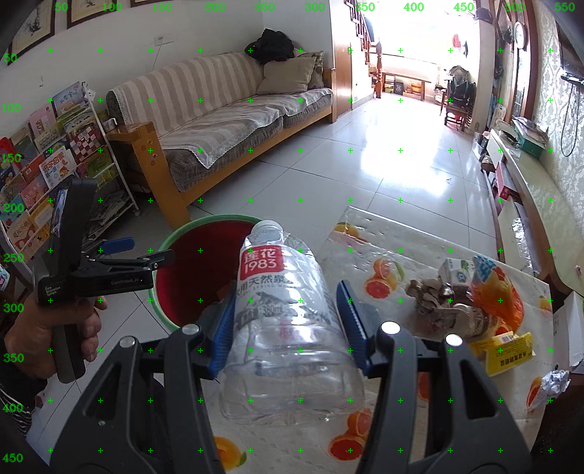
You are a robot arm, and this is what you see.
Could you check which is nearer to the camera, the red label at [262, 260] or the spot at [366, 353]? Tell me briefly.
The spot at [366, 353], it seems.
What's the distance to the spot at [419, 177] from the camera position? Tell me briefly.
Roughly 51.4 inches.
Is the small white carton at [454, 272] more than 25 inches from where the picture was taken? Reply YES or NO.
NO
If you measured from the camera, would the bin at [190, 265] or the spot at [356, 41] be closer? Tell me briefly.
The bin at [190, 265], it seems.
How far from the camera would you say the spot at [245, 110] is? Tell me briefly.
Roughly 52.0 inches.
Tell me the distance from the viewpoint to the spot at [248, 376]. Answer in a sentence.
It's roughly 2.6 inches from the lens.
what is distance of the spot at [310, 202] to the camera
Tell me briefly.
Roughly 46.2 inches from the viewpoint.
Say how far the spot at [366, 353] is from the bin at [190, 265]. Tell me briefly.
Approximately 16.2 inches.
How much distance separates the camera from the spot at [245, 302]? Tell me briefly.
3.5 inches or so.
